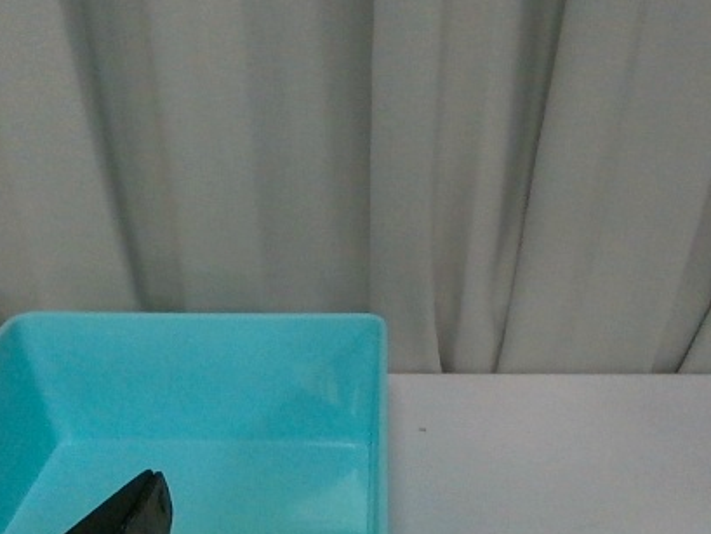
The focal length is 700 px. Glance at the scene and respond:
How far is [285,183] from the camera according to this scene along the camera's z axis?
1.578 feet

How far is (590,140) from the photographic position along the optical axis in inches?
17.67

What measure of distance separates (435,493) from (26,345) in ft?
0.936

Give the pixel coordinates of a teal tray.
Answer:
(171, 355)

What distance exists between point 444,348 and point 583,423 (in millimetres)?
123

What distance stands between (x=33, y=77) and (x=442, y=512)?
371 millimetres

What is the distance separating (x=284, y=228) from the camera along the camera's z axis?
49.9 centimetres

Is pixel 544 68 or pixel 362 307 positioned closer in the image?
pixel 544 68

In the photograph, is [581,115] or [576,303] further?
[576,303]

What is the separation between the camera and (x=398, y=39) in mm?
421

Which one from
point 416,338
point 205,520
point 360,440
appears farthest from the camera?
point 416,338

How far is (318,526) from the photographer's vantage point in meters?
0.413

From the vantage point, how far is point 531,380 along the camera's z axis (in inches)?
22.08

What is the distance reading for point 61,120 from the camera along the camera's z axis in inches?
17.92

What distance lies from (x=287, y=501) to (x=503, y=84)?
29.7 centimetres

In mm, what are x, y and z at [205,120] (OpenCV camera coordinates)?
(-95, -92, 455)

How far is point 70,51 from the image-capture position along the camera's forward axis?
1.419ft

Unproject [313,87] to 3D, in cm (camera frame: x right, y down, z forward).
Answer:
(-2.6, -11.3, 45.2)
